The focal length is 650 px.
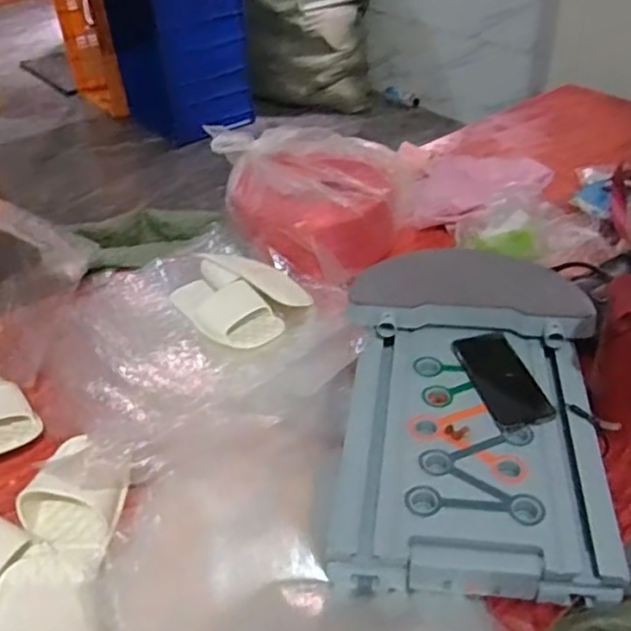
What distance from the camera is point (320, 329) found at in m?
1.022

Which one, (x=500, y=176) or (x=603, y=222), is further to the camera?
(x=500, y=176)

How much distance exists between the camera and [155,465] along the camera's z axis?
2.472 feet

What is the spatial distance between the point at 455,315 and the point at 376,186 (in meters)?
0.384

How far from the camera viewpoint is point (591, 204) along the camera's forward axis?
1.356m

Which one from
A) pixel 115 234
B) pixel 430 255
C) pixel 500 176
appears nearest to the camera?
pixel 430 255

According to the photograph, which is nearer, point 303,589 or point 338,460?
point 303,589

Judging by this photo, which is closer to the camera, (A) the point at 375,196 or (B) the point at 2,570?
(B) the point at 2,570

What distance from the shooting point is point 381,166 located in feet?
4.275

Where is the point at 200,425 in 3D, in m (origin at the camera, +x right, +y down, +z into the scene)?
(-0.130, 0.125, 0.753)

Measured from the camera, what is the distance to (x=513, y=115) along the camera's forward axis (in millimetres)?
1940

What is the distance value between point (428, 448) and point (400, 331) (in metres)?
0.212

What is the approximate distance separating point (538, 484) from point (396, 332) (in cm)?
30.5

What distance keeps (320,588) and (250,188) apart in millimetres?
745

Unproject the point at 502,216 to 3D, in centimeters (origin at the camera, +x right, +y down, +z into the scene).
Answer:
(34.8, -18.4, 119.4)

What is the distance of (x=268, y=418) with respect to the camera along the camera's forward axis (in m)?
0.800

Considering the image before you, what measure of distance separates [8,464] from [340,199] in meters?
0.670

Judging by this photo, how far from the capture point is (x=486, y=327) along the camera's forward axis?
36.76 inches

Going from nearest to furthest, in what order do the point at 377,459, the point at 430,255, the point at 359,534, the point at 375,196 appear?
1. the point at 359,534
2. the point at 377,459
3. the point at 430,255
4. the point at 375,196

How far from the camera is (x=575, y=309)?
0.983 meters

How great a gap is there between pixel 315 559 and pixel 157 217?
45.46 inches

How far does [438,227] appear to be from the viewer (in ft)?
4.328

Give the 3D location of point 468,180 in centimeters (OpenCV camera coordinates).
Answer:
(33.6, -29.6, 141.6)
